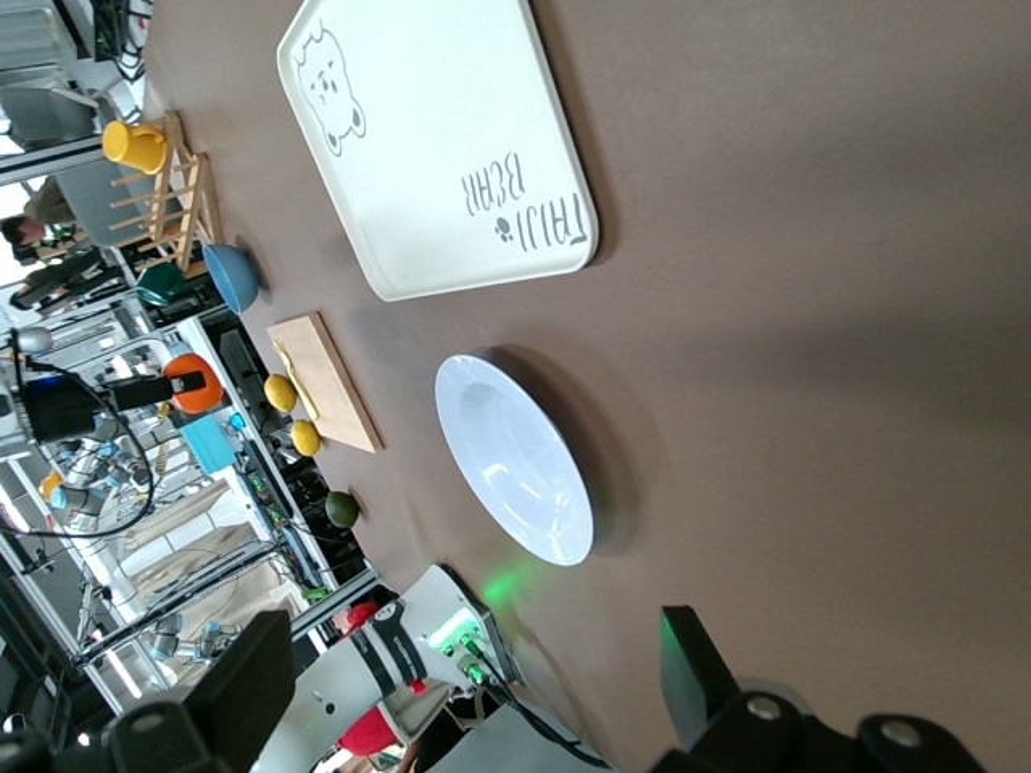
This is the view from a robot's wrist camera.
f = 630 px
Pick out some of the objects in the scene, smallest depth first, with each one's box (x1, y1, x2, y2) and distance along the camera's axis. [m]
1. white rectangular tray: [277, 0, 598, 301]; 0.477 m
2. white oval plate: [435, 356, 593, 565]; 0.619 m
3. wooden cutting board: [267, 312, 383, 453]; 1.053 m
4. yellow mug: [103, 121, 168, 176]; 1.055 m
5. blue bowl: [201, 243, 259, 314]; 1.102 m
6. wooden dish rack: [111, 111, 222, 277]; 1.189 m
7. yellow lemon: [264, 374, 298, 412]; 1.272 m
8. yellow lemon: [290, 420, 322, 457]; 1.324 m
9. green avocado: [325, 491, 361, 530]; 1.377 m

